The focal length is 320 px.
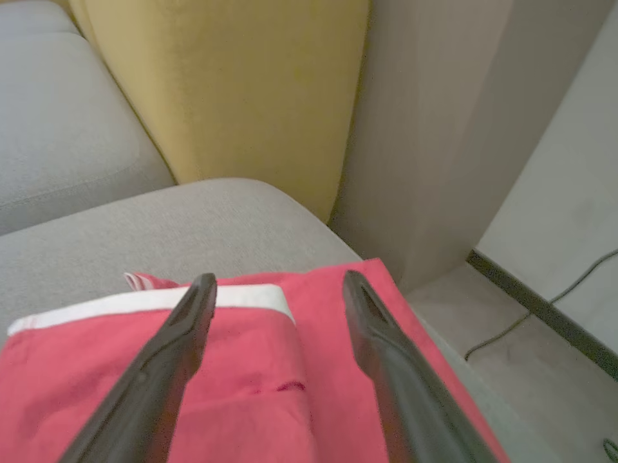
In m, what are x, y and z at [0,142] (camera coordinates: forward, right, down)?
(0.444, -0.478, -0.142)

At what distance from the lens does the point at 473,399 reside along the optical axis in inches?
7.59

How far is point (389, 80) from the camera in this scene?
0.523 m

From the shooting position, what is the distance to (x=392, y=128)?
0.561m

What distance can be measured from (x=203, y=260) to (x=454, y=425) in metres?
0.243

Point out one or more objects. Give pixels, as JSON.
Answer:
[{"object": "pale floor", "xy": [539, 360]}, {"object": "white band", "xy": [145, 301]}, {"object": "cable", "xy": [604, 258]}, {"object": "garment", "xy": [248, 386]}]

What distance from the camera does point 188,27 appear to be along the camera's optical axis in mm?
363

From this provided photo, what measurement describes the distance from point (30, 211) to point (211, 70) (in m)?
0.301

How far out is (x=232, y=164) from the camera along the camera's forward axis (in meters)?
0.480

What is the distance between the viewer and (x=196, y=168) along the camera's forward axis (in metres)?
0.482

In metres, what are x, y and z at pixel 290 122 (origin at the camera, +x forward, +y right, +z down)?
(0.483, -0.029, -0.161)

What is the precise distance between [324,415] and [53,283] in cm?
23.4

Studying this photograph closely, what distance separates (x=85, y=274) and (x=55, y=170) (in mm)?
269

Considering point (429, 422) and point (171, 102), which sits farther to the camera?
point (171, 102)

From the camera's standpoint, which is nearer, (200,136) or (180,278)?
(180,278)

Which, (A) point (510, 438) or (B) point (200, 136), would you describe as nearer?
(A) point (510, 438)

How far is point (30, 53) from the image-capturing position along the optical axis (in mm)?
854

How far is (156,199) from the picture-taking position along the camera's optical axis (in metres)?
0.347
